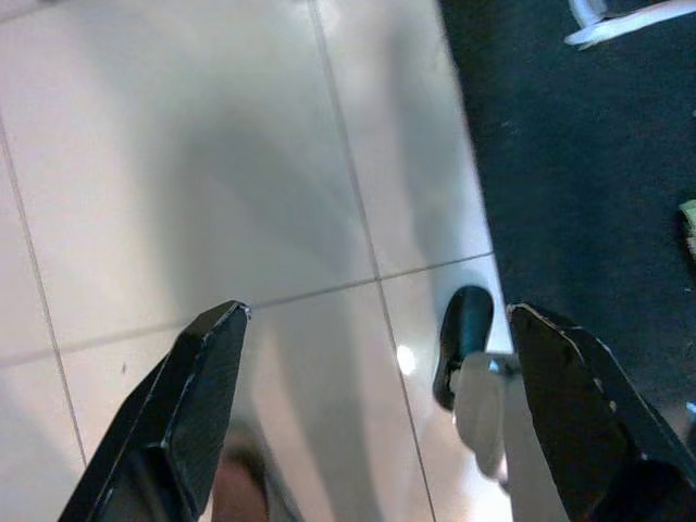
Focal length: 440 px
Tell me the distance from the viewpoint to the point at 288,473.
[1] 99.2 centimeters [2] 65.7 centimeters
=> 2
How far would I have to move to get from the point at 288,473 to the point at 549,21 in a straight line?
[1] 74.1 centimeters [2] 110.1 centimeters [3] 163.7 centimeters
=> 1
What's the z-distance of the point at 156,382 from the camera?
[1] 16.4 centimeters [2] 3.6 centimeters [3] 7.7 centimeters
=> 3
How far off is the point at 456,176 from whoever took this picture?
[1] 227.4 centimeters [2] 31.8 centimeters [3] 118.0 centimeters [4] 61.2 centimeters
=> 4
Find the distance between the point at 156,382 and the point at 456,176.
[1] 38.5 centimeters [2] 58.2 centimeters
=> 2
